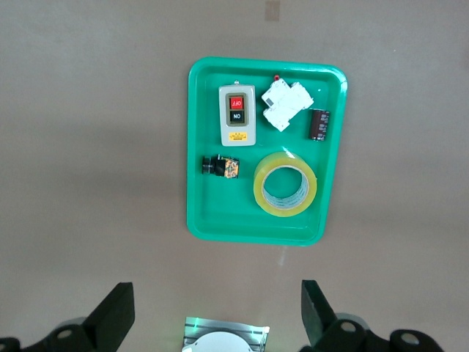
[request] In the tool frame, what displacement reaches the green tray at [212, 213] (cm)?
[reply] left 4 cm, down 4 cm and forward 40 cm
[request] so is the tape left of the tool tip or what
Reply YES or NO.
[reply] NO
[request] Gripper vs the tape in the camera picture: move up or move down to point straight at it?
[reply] up
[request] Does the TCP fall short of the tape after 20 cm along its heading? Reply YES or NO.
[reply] YES
